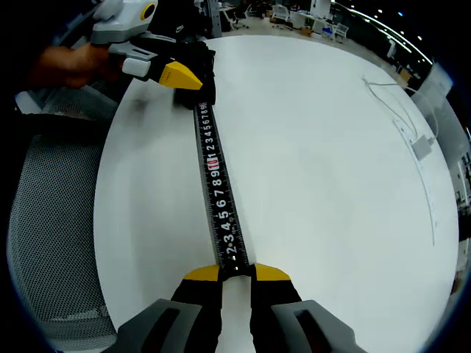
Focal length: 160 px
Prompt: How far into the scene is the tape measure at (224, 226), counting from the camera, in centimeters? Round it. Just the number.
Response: 12

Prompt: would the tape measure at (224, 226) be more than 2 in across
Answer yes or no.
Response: no

